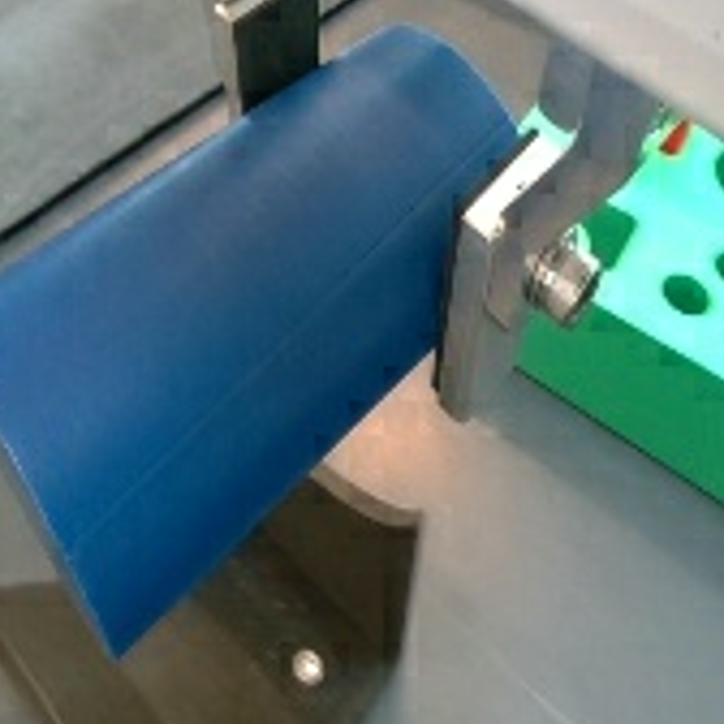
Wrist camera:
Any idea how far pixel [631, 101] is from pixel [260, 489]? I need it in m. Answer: roughly 0.074 m
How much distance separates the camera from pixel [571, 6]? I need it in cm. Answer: roughly 7.2 cm
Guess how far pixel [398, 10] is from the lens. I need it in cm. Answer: roughly 53.9 cm
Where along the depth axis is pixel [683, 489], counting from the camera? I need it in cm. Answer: roughly 30.9 cm
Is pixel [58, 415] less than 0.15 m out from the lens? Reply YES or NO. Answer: YES
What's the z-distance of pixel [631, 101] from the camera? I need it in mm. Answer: roughly 100 mm
